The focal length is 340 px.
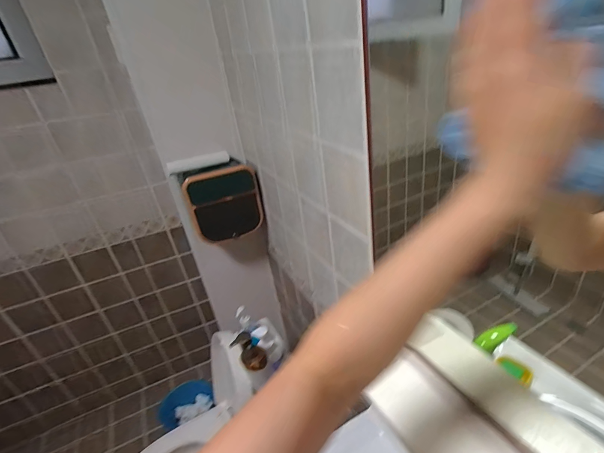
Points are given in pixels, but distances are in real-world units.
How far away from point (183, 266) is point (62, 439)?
1.10 m

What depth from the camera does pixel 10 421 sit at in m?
1.72

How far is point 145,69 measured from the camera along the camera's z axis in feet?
3.33

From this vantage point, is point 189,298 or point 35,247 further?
point 189,298

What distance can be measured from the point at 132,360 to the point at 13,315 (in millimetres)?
564

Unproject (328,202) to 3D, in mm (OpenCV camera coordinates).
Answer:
(60, -46, 713)

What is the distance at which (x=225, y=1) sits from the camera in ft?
2.96

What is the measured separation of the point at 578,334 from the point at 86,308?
263.5cm

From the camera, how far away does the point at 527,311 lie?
2071 millimetres

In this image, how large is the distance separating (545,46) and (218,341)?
1148mm

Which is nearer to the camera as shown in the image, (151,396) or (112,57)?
(112,57)

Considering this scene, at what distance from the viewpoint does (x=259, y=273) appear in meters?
1.51

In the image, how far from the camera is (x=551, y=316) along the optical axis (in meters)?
2.02

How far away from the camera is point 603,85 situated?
0.639ft

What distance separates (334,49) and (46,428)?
2236mm

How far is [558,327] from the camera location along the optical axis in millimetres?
1906

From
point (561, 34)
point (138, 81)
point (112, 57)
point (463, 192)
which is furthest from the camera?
point (112, 57)

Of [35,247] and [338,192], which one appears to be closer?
[338,192]

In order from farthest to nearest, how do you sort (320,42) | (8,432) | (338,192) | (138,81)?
(8,432)
(138,81)
(338,192)
(320,42)

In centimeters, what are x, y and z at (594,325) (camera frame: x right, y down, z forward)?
(179.9, 60.9, 189.9)

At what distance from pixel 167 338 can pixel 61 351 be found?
1.484ft

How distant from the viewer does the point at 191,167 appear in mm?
1145

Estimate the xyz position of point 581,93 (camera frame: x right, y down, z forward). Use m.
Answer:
(0.171, -0.080, 0.200)
